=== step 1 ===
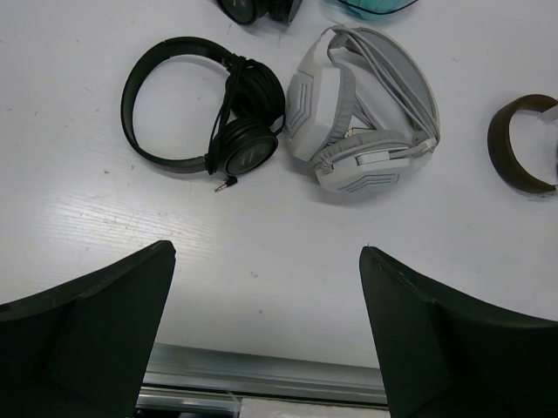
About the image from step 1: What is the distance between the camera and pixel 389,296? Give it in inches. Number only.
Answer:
4.3
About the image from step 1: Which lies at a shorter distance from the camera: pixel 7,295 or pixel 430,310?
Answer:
pixel 430,310
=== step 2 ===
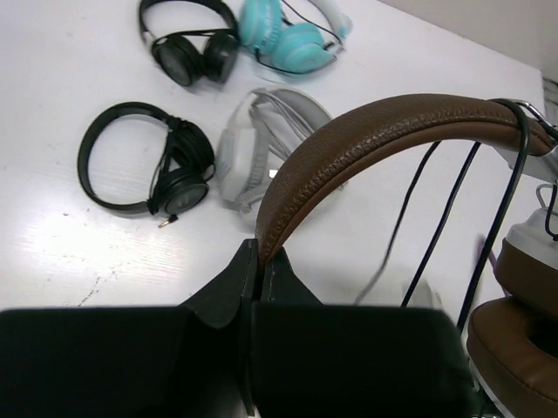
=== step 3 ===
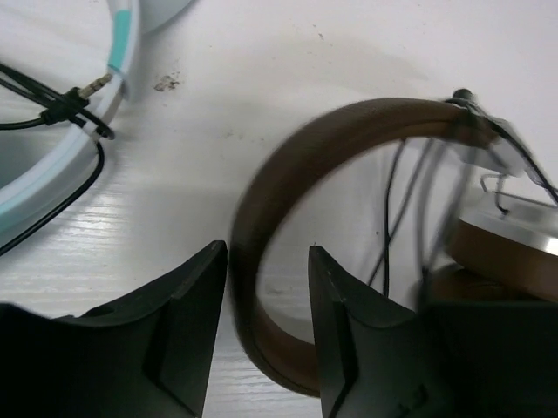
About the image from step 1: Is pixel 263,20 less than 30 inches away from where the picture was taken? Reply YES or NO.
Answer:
YES
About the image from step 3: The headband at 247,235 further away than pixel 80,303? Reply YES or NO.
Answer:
NO
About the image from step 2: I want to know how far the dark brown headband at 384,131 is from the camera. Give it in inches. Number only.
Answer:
4.2
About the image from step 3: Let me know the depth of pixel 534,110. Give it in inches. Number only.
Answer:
9.3
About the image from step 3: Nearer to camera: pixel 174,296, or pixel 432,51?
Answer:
pixel 174,296
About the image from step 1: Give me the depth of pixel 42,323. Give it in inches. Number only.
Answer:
2.7
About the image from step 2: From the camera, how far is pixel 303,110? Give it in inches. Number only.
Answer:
20.8
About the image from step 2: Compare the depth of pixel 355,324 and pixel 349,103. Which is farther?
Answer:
pixel 349,103
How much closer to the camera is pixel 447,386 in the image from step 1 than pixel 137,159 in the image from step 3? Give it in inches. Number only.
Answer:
3.5
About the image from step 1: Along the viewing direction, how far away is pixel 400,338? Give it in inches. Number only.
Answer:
3.9
